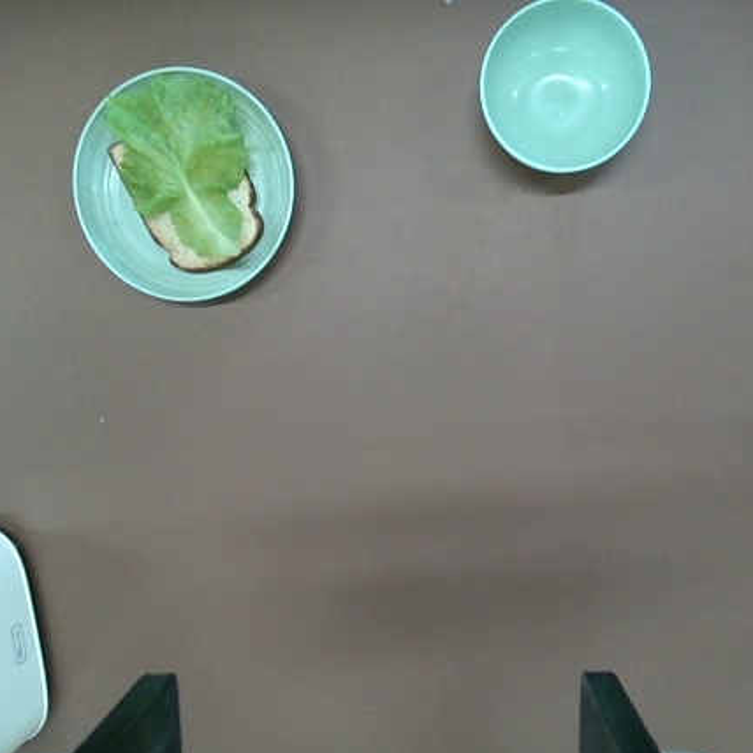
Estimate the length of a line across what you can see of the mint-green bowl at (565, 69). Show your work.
Real span ≈ 13.5 cm
Edge pixels: (481, 86), (650, 86)
Span in the image = 650 − 481 = 169 px
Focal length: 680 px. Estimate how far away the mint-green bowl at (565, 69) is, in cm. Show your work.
Depth = focal length × real span / span in the image = 680 × 13.5 / 169 = 54.3 cm
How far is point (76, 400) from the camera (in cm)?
65.3
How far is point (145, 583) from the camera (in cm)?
67.5
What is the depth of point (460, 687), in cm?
67.1
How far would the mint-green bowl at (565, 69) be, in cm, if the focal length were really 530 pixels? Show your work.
Depth = focal length × real span / span in the image = 530 × 13.5 / 169 = 42.3 cm
